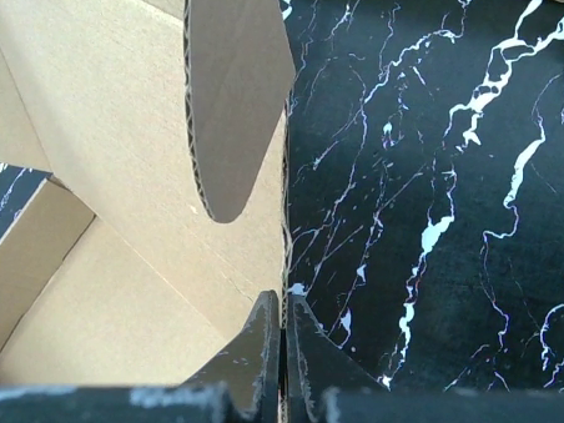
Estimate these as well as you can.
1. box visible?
Yes
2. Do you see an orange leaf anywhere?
No
